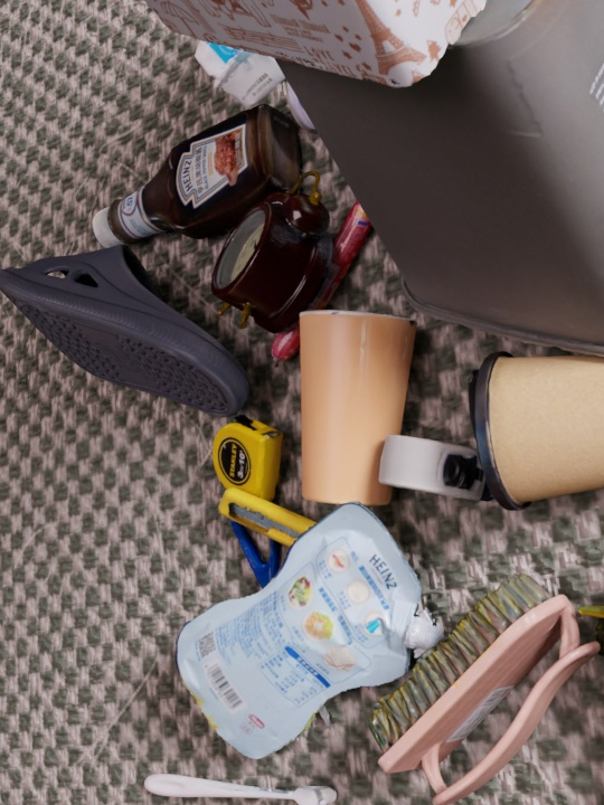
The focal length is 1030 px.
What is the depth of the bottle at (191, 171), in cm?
81.0
